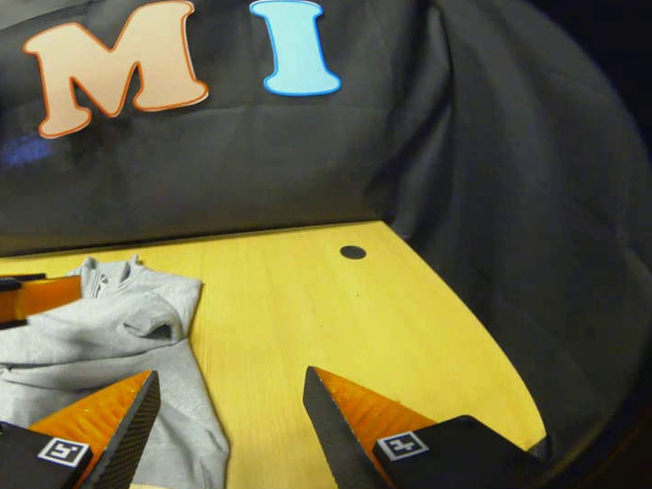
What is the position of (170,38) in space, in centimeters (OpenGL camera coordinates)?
(-26.6, 50.0, -40.3)

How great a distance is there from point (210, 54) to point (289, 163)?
336 millimetres

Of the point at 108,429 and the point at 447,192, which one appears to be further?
the point at 447,192

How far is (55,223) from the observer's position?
465 mm

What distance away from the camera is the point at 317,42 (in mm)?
542

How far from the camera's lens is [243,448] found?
0.751 feet

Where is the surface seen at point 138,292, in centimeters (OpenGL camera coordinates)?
(-32.0, -9.6, -42.4)

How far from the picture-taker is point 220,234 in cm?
66.2

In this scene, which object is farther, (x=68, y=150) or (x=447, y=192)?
(x=447, y=192)

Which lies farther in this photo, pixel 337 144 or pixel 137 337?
pixel 337 144

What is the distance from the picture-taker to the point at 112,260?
0.52 meters

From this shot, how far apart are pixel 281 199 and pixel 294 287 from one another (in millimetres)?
266

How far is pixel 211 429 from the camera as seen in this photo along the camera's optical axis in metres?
0.24

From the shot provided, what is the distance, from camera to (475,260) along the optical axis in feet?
2.80

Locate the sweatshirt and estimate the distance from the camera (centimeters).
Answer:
(100, 347), 27.7 centimeters

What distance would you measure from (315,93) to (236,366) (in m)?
0.63

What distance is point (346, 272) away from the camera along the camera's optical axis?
0.57 metres

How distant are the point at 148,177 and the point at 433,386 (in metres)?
0.68
